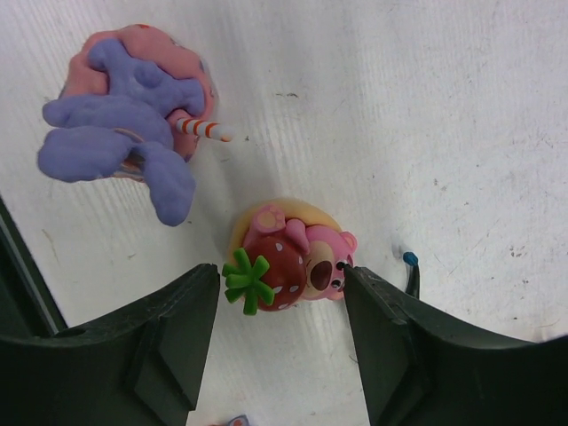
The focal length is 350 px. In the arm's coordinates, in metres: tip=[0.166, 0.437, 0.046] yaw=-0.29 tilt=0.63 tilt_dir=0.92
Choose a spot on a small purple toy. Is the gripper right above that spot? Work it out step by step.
Small purple toy: pixel (113, 135)
Going straight down, the gripper lands at: (275, 255)
Error right in the image ≈ -0.052 m
Error up in the image ≈ 0.053 m
Image right, in the arm's axes = (cos(yaw), sin(yaw)) = (cos(-0.29), sin(-0.29)) = (0.958, -0.286)
Image up, in the arm's axes = (-sin(yaw), cos(yaw)) = (0.286, 0.958)
Move = error right × image right + error up × image up = -0.052 × (0.958, -0.286) + 0.053 × (0.286, 0.958) = (-0.035, 0.066) m
Goal = tip + move = (0.166, 0.437) + (-0.035, 0.066) = (0.131, 0.503) m
Distance to move = √((-0.035)² + 0.066²) = 0.075 m
Lined up (within 0.02 m)? 0.075 ≥ 0.02, so no
